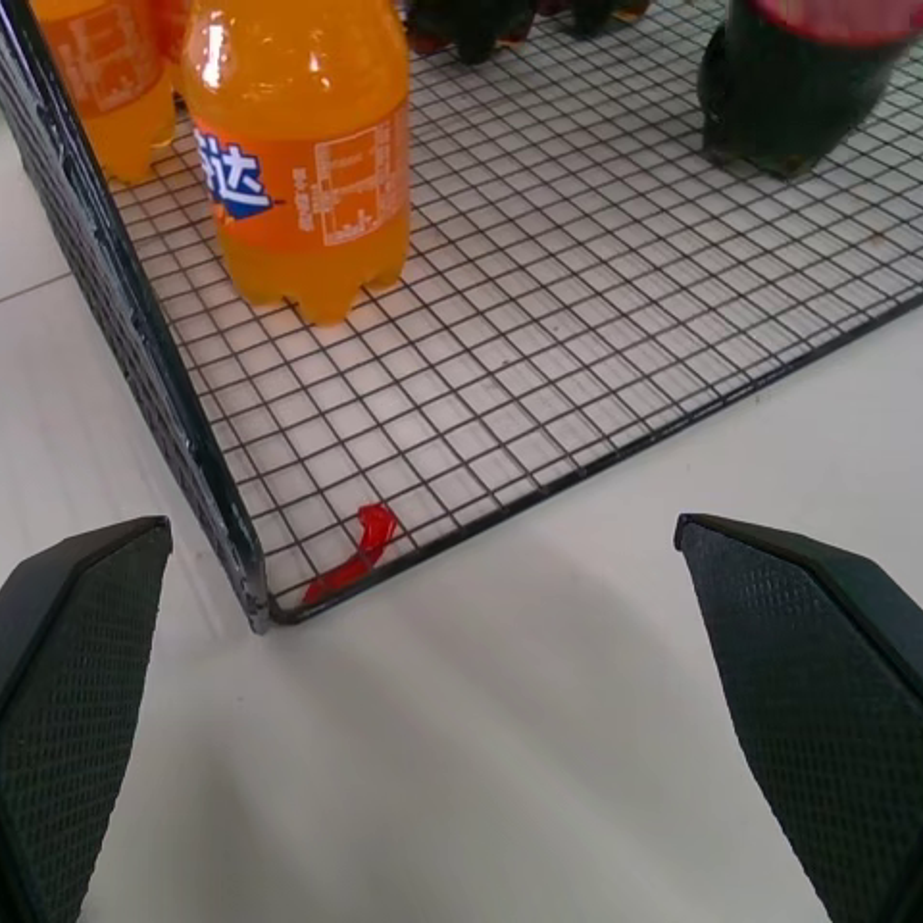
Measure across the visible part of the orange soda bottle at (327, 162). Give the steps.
Real size ≈ 5.9 cm
Edge pixels: (200, 162), (408, 162)
Size in the image = 408 - 200 = 208 px
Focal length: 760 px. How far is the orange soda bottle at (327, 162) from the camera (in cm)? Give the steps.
Distance = focal length * real size / size in the image = 760 * 5.9 / 208 = 21.6 cm
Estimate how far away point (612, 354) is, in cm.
23.0
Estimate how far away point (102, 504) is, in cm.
21.0
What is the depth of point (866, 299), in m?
0.237
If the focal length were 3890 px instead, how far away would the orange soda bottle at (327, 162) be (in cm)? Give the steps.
Distance = focal length * real size / size in the image = 3890 * 5.9 / 208 = 110.3 cm
